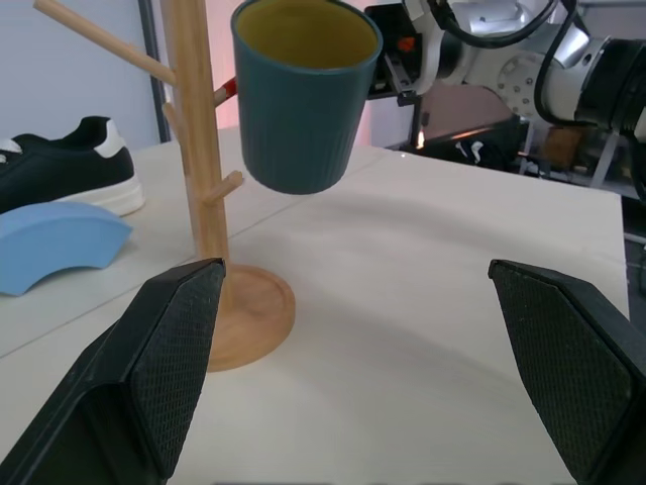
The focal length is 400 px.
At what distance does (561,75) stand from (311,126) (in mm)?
217

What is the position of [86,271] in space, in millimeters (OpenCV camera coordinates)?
(-237, 28, 397)

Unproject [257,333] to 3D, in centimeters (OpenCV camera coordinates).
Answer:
(-5.0, 7.0, 30.8)

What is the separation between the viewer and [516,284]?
8.8 cm

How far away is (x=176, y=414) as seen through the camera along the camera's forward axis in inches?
2.77

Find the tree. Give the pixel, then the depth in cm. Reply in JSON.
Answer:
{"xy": [193, 121], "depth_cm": 23.7}

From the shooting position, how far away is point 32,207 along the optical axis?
0.346 metres

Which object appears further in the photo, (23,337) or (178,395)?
(23,337)

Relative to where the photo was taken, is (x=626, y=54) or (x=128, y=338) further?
(x=626, y=54)

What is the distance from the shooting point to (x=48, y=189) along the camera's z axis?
416 millimetres

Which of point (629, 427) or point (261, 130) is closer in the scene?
point (629, 427)

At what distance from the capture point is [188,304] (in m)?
0.079

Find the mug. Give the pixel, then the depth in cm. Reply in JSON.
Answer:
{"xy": [304, 96], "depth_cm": 20.4}

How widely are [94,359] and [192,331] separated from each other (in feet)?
0.067

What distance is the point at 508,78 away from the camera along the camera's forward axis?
0.328m

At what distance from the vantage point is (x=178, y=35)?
21.4 centimetres

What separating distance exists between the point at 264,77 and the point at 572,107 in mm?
251

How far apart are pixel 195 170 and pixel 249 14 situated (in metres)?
0.096

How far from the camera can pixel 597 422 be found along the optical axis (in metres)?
0.063
